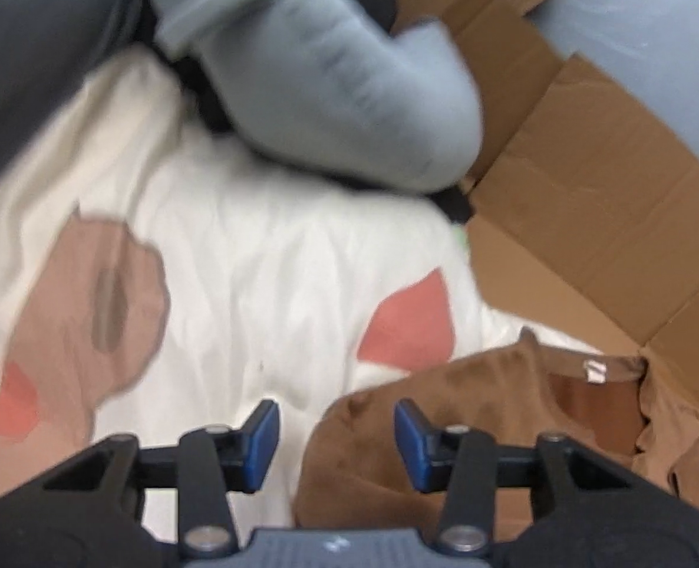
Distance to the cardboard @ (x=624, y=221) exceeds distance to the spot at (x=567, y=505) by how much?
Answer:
14.2 inches
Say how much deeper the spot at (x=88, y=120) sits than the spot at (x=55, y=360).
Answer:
1.0 inches
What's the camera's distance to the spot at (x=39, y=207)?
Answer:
6.5 inches
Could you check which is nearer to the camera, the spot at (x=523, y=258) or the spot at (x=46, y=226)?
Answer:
the spot at (x=46, y=226)
